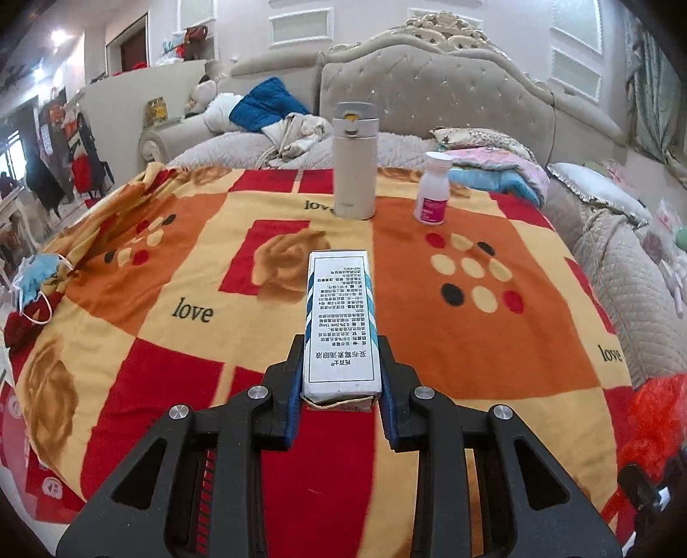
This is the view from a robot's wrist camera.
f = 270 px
Camera-frame coordinates of the beige thermos (x right, y down, z forward), in m? [0.020, -0.161, 0.332]
Determine the vector, in m, from the camera's origin to the pink label, with components along x right, y down, z forward. [0.140, -0.104, 0.368]
